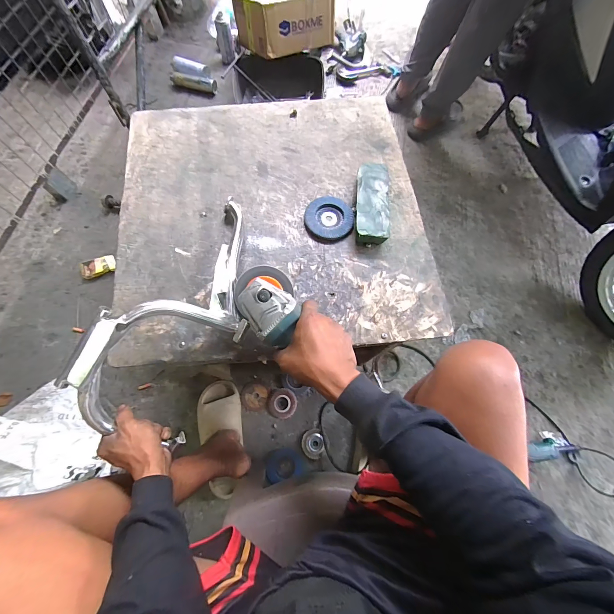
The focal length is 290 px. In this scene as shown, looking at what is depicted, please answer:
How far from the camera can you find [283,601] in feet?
1.04

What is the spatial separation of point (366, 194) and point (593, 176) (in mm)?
918

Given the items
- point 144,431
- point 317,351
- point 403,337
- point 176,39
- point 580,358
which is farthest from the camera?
point 176,39

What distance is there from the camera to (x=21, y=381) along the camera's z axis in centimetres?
92.4

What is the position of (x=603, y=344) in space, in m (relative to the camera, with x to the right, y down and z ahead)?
(1.041, 0.133, 1.008)

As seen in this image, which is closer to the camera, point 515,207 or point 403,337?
point 403,337

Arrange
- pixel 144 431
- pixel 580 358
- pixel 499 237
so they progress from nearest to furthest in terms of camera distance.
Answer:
pixel 144 431
pixel 580 358
pixel 499 237

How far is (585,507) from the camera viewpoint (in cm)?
83.3

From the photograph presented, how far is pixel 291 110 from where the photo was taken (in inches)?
27.18

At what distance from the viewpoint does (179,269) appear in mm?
537

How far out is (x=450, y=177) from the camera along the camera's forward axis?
125.0cm

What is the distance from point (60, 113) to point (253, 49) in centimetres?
81.0

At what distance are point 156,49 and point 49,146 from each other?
3.263 feet

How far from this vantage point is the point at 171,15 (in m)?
1.58

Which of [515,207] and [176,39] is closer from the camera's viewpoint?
[515,207]

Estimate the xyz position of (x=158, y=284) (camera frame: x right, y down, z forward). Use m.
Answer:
(-0.275, -0.042, 0.531)

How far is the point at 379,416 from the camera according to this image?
0.31m

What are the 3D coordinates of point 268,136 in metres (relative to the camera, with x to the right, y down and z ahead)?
(-0.089, -0.394, 0.662)

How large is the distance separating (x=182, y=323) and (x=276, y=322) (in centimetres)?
21.2

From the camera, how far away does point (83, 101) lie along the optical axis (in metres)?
1.16

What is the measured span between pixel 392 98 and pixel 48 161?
147.3 centimetres

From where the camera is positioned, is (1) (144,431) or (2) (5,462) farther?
(2) (5,462)

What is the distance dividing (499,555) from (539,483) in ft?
2.84
